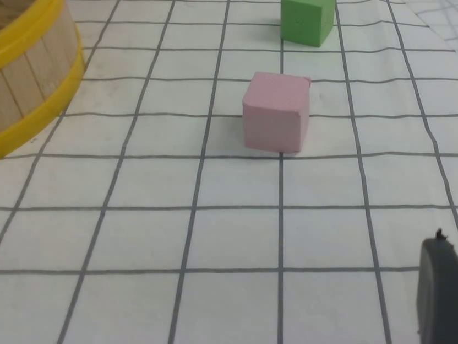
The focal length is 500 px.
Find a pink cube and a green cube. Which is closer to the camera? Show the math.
Pink cube: pixel (276, 111), depth ≈ 28.2 cm
Green cube: pixel (306, 13), depth ≈ 37.3 cm
Comparison: 28.2 < 37.3
Closer to the camera: pink cube
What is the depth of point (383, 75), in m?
0.358
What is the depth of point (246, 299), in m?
0.232
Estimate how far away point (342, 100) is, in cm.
33.8
